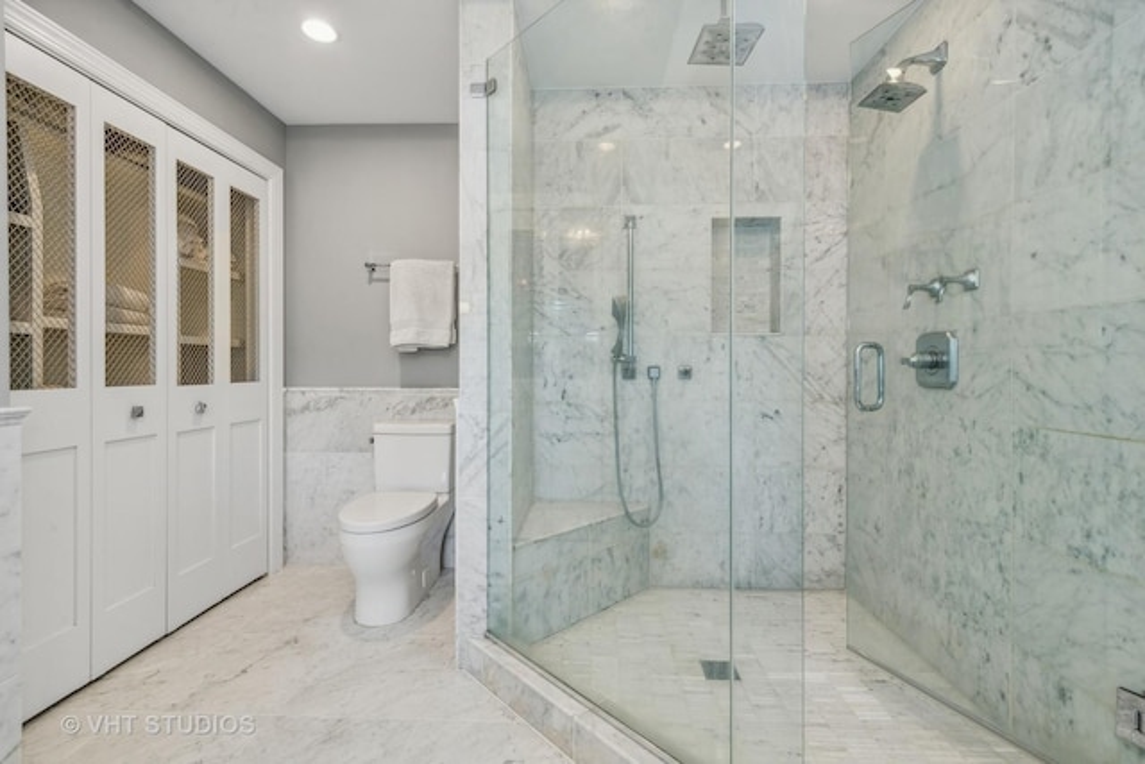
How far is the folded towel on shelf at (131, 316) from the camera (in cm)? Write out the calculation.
Opposite edges: (105, 314), (149, 321)
Actual span ≈ 16.2 cm
Span in pixels = √((149 - 105)² + (321 - 314)²) = 45 px
Focal length ≈ 550 px
Distance = focal length · actual span / span in pixels = 550 · 16.2 / 45 = 198.0 cm
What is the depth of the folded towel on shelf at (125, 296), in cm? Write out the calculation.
Opposite edges: (106, 293), (150, 303)
Actual span ≈ 16.7 cm
Span in pixels = √((150 - 106)² + (303 - 293)²) = 45 px
Distance = focal length · actual span / span in pixels = 550 · 16.7 / 45 = 204.1 cm
